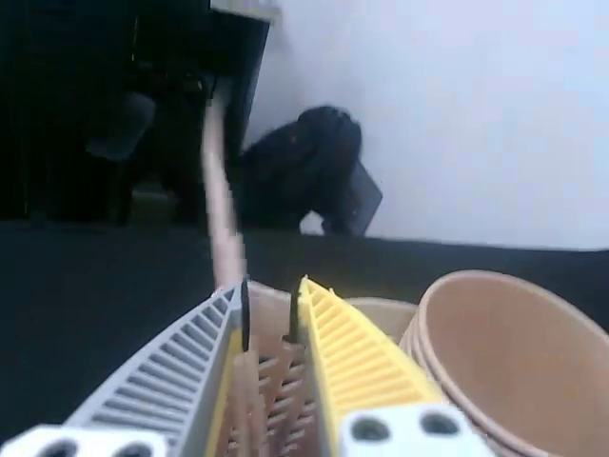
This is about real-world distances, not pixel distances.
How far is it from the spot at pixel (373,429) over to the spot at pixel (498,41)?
It comes to 0.617 m.
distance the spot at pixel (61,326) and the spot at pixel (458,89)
I'd say 0.578 m.
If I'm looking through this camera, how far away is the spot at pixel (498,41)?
Maybe 0.567 m.
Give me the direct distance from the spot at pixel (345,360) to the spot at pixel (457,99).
Straight line: 0.620 m.
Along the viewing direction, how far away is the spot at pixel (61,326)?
Roughly 0.312 m from the viewpoint.
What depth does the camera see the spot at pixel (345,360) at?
Approximately 0.094 m.
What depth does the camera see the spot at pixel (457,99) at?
It's about 0.632 m away.
